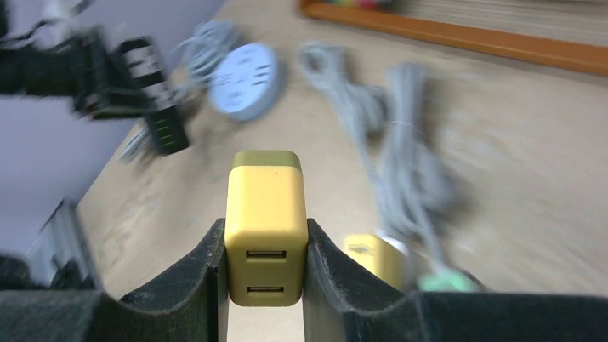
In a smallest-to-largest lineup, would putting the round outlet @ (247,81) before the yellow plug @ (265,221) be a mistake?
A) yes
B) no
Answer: A
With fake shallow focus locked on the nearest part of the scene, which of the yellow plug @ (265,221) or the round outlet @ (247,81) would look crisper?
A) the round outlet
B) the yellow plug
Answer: B
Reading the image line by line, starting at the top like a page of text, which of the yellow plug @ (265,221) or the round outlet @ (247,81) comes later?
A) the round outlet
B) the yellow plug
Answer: B
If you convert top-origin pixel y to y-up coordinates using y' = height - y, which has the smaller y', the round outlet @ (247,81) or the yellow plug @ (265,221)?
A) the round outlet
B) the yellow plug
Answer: B
